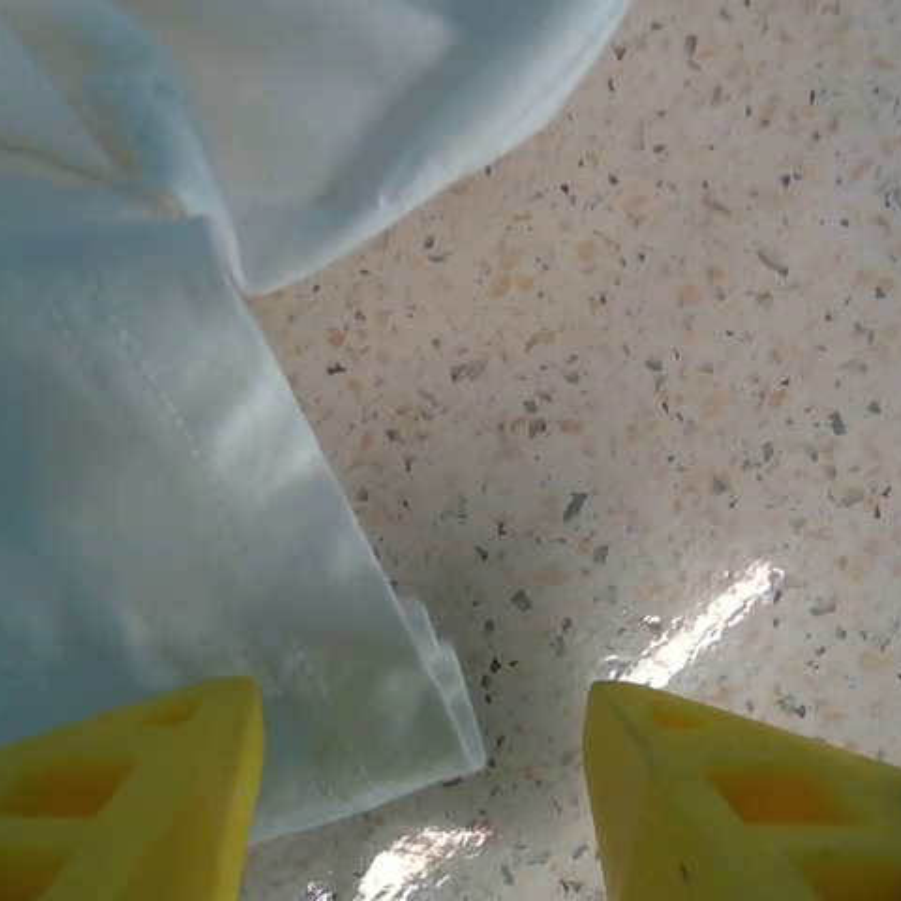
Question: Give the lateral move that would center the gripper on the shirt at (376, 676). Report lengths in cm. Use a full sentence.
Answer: The off-center distance of the shirt at (376, 676) from the gripper centerline is 0.7 centimeters left.

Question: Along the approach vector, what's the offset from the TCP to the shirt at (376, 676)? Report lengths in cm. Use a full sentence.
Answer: Projected onto the approach axis, the distance from the fingertips to the shirt at (376, 676) comes to 1.7 centimeters.

